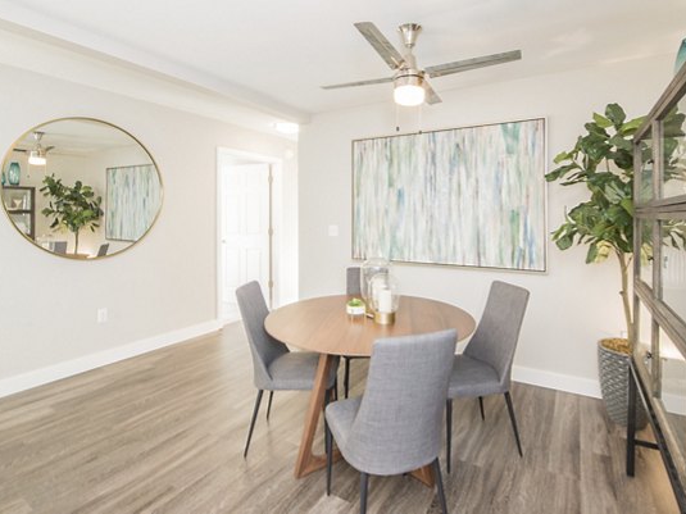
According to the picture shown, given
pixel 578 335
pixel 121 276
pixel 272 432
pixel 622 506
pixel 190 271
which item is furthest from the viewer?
pixel 190 271

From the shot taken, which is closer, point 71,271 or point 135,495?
point 135,495

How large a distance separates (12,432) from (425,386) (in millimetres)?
2581

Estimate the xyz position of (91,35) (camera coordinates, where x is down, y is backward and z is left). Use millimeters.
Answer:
(-1356, -2415, 1538)

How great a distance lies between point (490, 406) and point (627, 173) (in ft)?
5.67

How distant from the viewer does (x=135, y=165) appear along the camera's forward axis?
378 centimetres

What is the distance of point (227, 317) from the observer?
5215 millimetres

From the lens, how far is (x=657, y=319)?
1556mm

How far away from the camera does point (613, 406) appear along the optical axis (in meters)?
2.58

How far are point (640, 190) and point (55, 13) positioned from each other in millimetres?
3235

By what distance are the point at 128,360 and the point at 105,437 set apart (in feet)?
4.71

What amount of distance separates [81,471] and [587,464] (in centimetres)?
266

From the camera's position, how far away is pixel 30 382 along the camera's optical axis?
3.05 meters

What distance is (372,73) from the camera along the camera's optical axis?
3.09 m

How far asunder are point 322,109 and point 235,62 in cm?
130

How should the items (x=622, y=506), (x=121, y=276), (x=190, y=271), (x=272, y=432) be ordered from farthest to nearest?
(x=190, y=271) → (x=121, y=276) → (x=272, y=432) → (x=622, y=506)

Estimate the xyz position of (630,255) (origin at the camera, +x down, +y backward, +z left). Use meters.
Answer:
(-0.01, -2.86, -2.01)

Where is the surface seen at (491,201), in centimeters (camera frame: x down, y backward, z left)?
(-45, -330, -121)

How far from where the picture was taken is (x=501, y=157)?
10.6ft

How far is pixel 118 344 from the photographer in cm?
369

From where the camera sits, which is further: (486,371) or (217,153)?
(217,153)

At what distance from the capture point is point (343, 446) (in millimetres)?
1635
